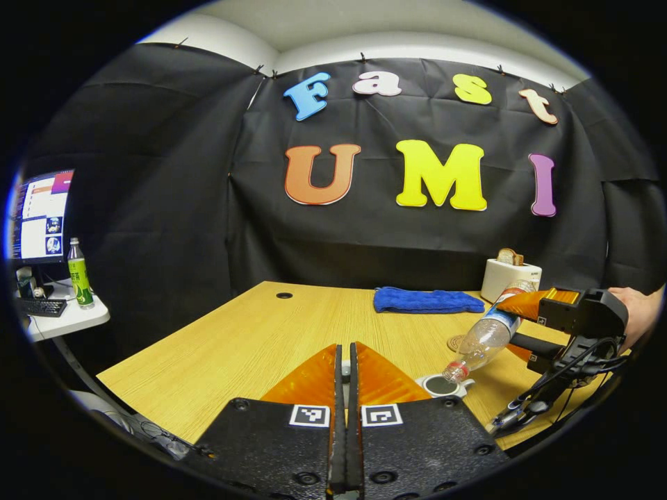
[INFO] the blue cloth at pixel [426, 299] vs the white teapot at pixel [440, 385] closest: white teapot
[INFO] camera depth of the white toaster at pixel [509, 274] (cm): 48.6
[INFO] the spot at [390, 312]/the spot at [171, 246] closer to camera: spot at [390, 312]
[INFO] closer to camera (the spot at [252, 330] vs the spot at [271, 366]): spot at [271, 366]
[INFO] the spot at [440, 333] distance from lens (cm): 42.5
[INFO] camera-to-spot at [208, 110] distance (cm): 66.3
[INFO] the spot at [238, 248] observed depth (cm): 89.1
